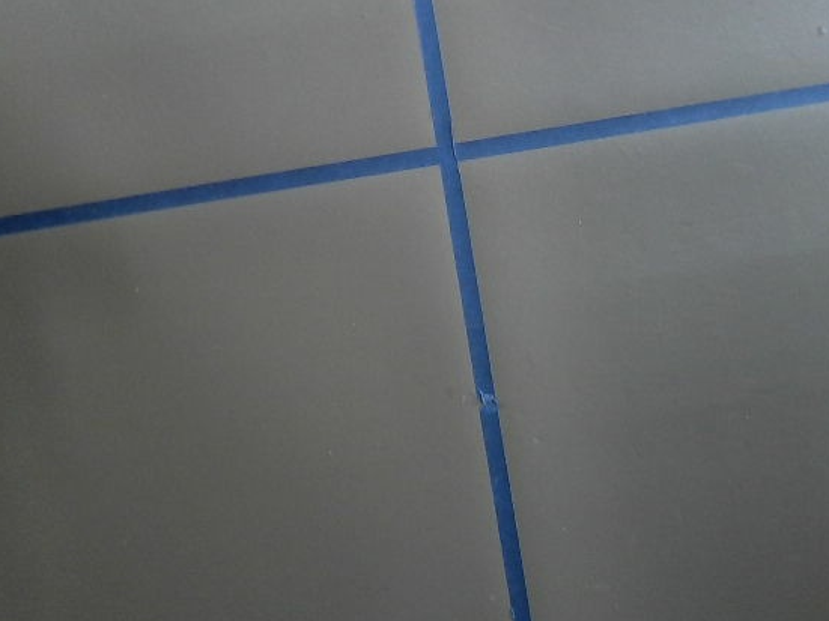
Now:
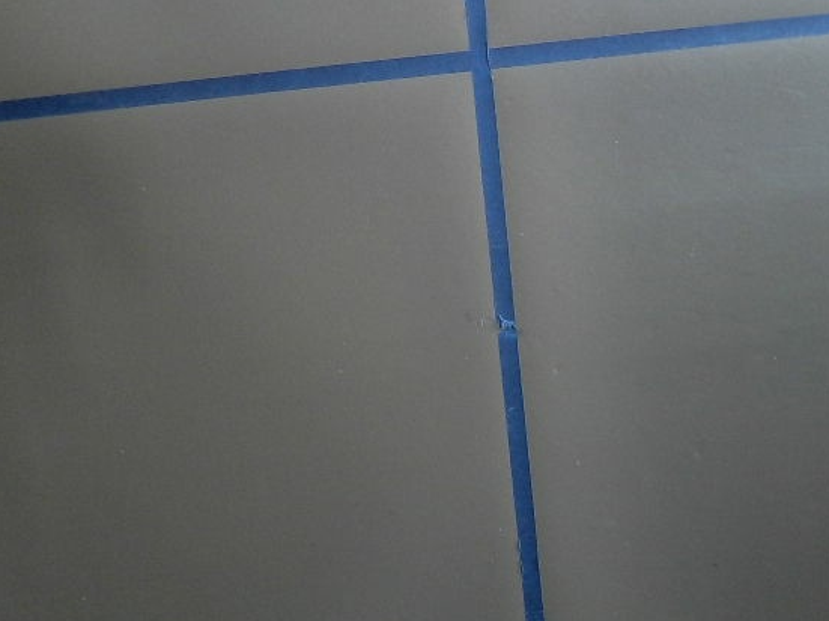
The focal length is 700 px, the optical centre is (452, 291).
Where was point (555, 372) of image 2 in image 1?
[537, 442]
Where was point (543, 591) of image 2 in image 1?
out of view
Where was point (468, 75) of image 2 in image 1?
[437, 169]
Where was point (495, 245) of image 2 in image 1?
[472, 325]
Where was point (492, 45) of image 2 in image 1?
[457, 140]
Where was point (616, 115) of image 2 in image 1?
[577, 197]
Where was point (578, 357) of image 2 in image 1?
[557, 426]
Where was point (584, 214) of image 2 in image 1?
[554, 291]
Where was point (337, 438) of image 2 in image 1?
[331, 518]
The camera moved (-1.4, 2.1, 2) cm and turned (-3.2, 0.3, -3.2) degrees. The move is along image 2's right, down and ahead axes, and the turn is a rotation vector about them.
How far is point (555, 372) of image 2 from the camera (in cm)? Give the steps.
In image 1: (537, 442)
Lens distortion: small
Corrected for the turn = (537, 442) rotated by (3.2, -0.3, 3.2) degrees = (525, 406)
Disparity in y = 406 - 372 = 34 px
Pixels from centre = 406 - 291 = 115 px
Depth = (focal length * move down - pixels from centre * move ahead) / disparity = (700 * 2.1 - 115 * 2) / 34 = (1470 - 230) / 34 = 1240 / 34 = 36.5 cm
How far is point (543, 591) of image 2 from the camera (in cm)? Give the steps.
In image 1: out of view, so can't triangulate
Depth by eye ~ 37.5 cm
